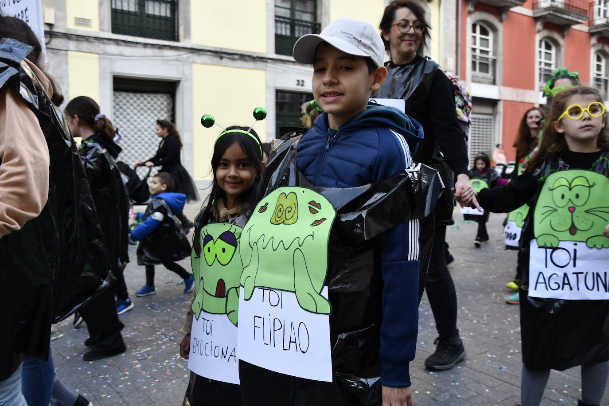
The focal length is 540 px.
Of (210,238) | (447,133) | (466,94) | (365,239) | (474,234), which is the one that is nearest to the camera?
(365,239)

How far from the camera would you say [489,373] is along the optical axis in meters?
3.36

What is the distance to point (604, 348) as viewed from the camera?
2.43 metres

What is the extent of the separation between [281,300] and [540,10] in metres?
24.4

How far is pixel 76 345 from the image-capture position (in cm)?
402

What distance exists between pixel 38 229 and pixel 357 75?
1.26 meters

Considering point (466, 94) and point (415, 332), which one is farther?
point (466, 94)

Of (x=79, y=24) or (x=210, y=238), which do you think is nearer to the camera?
(x=210, y=238)

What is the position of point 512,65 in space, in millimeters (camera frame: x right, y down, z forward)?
(8423, -5583, 21984)

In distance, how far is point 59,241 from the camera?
2.11 metres

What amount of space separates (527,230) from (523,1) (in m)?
21.8

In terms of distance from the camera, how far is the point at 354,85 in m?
1.78

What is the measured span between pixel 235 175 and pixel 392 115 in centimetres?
84

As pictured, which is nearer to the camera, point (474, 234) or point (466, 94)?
point (466, 94)

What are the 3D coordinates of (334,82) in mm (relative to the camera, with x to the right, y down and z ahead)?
(99, -398, 1787)

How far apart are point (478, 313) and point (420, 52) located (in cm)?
242

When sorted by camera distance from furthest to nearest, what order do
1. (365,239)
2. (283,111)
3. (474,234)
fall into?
(283,111)
(474,234)
(365,239)

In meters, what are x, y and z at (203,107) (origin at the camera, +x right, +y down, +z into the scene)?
(-2.62, -2.46, 14.00)

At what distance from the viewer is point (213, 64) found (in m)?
14.1

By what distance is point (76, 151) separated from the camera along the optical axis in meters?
2.36

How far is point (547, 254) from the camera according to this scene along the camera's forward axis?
2.52m

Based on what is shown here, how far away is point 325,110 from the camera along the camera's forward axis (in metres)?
1.82

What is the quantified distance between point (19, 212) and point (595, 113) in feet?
8.08
